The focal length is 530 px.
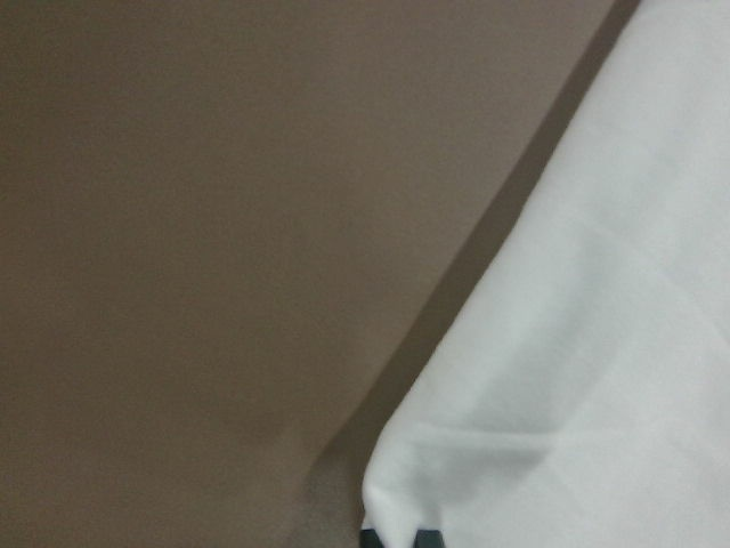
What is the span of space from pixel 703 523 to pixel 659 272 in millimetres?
81

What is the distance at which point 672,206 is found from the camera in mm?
154

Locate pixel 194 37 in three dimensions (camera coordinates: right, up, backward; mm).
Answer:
(-47, 66, -146)

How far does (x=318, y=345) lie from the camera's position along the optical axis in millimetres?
153

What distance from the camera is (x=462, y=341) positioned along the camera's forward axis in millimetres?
148

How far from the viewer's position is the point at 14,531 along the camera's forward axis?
0.478 feet

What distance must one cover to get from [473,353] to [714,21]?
0.408 feet

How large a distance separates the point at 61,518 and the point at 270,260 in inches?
3.64

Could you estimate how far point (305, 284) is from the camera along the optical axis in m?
0.152

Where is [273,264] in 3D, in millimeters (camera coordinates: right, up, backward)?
(-26, 4, -151)

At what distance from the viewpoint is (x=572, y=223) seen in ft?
0.492

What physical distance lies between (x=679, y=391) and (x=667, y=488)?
0.030 m

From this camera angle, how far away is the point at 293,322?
0.152 m

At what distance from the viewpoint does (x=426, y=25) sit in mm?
153

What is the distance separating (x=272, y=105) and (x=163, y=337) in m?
0.072

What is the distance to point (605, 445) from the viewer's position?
0.500ft

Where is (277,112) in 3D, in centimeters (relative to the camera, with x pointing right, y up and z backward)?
(-2.5, 4.6, -14.9)

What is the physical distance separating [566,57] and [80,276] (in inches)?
6.04
